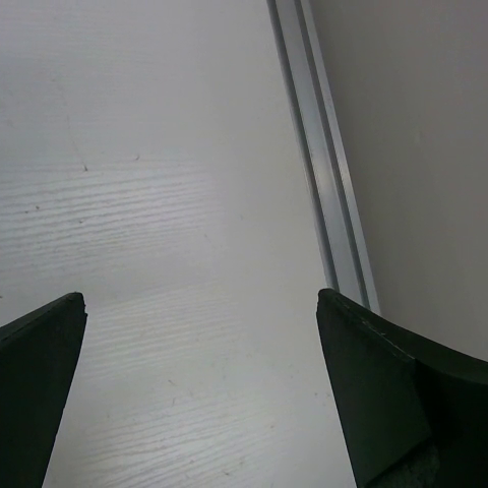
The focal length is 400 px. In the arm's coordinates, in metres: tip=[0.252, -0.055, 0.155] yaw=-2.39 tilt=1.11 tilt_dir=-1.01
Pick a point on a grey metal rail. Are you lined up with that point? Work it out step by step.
Grey metal rail: pixel (319, 183)
Going straight down, the gripper lands at: (137, 313)
Gap right in the image ≈ 0.160 m
Gap up in the image ≈ 0.116 m
Image right, in the arm's axes = (cos(yaw), sin(yaw)) = (cos(-2.39), sin(-2.39)) = (-0.731, -0.683)
Image up, in the arm's axes = (-sin(yaw), cos(yaw)) = (0.683, -0.731)
Move = gap right · image right + gap up · image up = 0.160 · (-0.731, -0.683) + 0.116 · (0.683, -0.731) = (-0.038, -0.194) m
Goal = tip + move = (0.252, -0.055) + (-0.038, -0.194) = (0.214, -0.249) m
Distance to move = √((-0.038)² + (-0.194)²) = 0.198 m
Lined up (within 0.02 m)? 0.198 ≥ 0.02, so no
